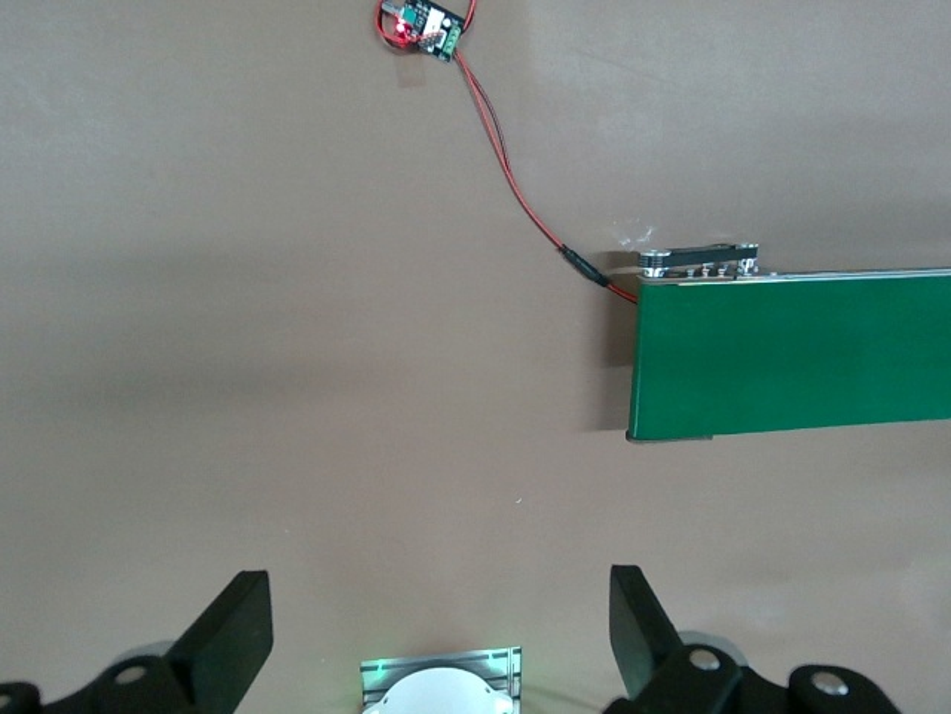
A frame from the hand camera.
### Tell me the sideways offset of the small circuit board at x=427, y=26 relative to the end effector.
3.3 centimetres left.

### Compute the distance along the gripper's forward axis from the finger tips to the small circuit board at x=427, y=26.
~32.5 centimetres.

